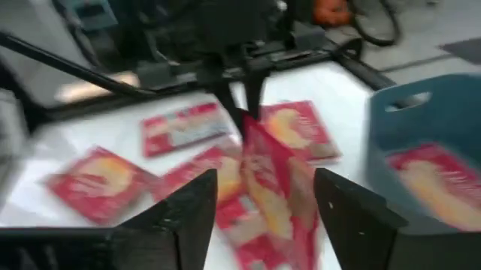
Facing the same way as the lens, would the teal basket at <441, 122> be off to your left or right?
right
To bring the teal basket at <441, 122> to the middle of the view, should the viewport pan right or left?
right
